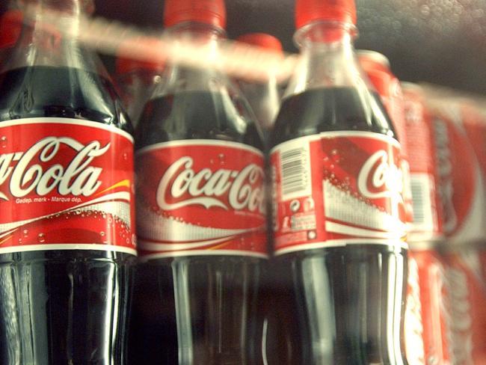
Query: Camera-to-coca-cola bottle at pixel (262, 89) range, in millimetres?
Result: It's about 654 millimeters away.
